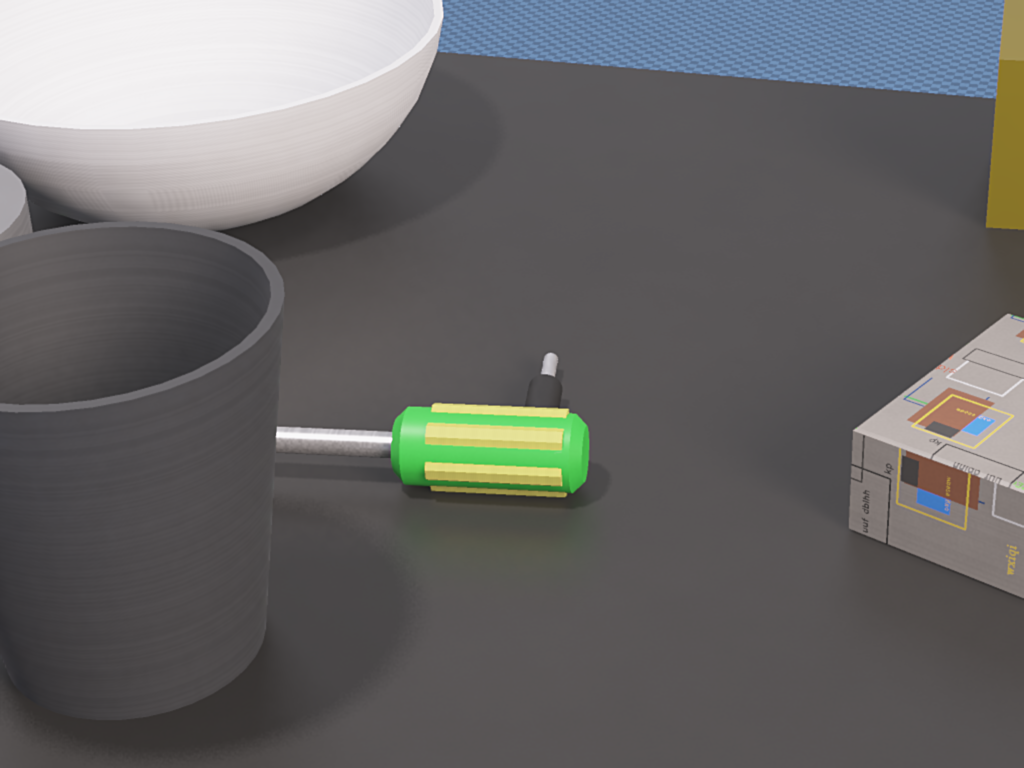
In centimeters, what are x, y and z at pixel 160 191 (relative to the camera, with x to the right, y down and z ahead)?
(-11.1, -6.1, 65.0)

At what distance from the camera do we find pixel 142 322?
19.87 inches

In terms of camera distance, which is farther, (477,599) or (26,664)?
(477,599)

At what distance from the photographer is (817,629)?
49.6cm

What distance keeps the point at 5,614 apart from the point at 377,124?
0.260 metres

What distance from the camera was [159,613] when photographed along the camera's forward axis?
1.511 ft

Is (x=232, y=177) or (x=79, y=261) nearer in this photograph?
(x=79, y=261)

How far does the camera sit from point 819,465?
559mm

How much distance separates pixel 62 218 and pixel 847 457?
0.997 ft

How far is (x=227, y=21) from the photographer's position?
78.9 centimetres

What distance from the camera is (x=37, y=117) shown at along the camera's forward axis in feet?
2.467

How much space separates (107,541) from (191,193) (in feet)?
0.752

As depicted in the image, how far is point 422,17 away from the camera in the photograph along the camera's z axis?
2.399 feet

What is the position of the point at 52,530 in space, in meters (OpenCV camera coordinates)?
(-0.098, 0.031, 0.441)

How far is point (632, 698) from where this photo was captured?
1.563ft

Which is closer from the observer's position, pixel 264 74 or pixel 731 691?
pixel 731 691
